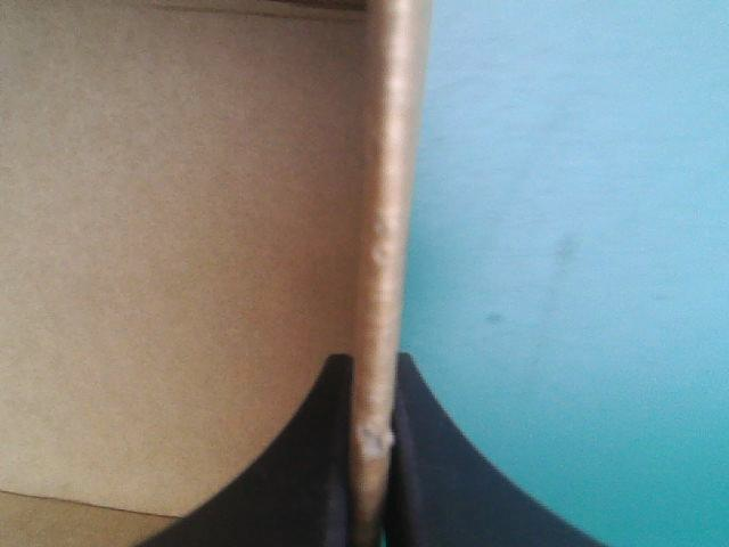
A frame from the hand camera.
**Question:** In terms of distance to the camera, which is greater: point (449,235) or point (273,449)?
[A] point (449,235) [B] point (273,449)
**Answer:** [A] point (449,235)

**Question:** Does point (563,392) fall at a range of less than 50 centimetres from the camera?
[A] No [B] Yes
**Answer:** [B] Yes

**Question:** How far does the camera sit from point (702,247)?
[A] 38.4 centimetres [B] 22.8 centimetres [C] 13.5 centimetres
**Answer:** [B] 22.8 centimetres

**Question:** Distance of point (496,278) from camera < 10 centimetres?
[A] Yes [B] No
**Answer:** [B] No

